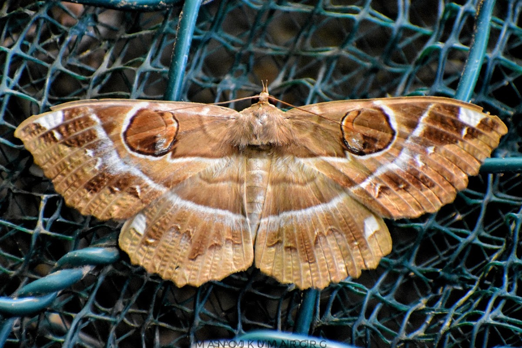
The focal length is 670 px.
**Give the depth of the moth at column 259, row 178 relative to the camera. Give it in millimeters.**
Looks like 113 mm.

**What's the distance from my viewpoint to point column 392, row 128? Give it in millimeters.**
Around 106 mm.

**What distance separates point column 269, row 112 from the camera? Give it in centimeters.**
About 11.3 cm from the camera.

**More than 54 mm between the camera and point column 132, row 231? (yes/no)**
yes

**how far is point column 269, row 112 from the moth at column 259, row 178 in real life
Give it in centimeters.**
They're about 1.1 cm apart.

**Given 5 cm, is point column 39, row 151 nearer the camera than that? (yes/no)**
no

